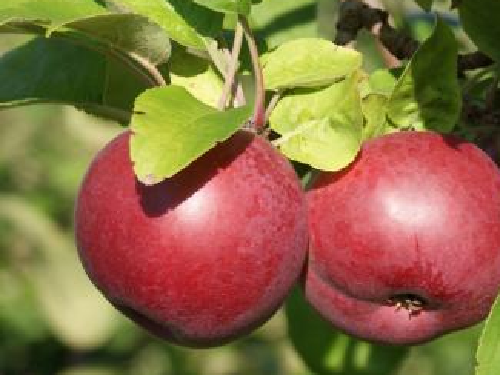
Tell me how wide the apple located at column 196, row 238 is.
Options: 0.08 m | 0.03 m
Answer:
0.08 m
